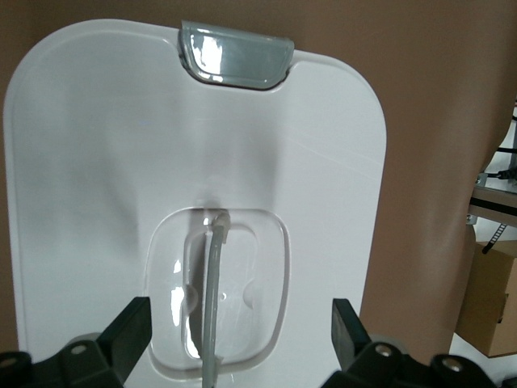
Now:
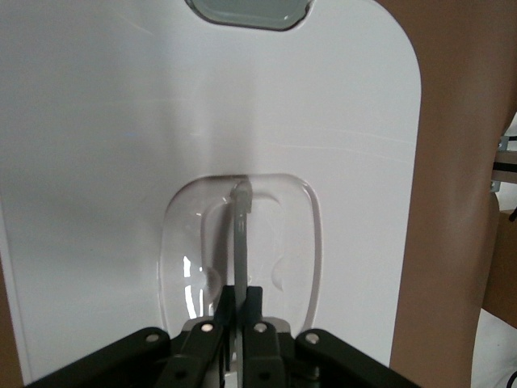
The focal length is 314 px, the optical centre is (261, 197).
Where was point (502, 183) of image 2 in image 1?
[478, 218]
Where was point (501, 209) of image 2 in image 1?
[477, 240]
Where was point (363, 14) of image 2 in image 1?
[337, 77]
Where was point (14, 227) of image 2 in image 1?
[25, 243]
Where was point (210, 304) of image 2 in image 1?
[187, 316]
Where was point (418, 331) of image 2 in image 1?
hidden
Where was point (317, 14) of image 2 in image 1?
[294, 77]
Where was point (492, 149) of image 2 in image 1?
[470, 186]
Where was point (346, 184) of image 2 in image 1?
[314, 221]
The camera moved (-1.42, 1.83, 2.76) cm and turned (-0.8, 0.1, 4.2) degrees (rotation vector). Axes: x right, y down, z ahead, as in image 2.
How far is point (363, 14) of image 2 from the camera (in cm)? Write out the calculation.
In image 1: (337, 77)
Lens distortion: small
Without the rotation = (337, 77) rotated by (0.8, -0.1, -4.2) degrees = (328, 67)
Parallax in y = 67 - 14 = 53 px
Pixels from centre = 67 - 197 = -130 px
Depth = (focal length * move down - pixels from centre * move ahead) / parallax = (314 * 1.83 - (-130) * 2.76) / 53 = (574.62 - (-358.8)) / 53 = 933.42 / 53 = 17.6 cm
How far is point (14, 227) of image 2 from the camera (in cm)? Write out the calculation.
In image 1: (25, 243)
Lens distortion: small
Without the rotation = (25, 243) rotated by (0.8, -0.1, -4.2) degrees = (29, 256)
Parallax in y = 256 - 227 = 29 px
Pixels from centre = 256 - 197 = 59 px
Depth = (focal length * move down - pixels from centre * move ahead) / parallax = (314 * 1.83 - 59 * 2.76) / 29 = (574.62 - 162.84) / 29 = 411.78 / 29 = 14.2 cm
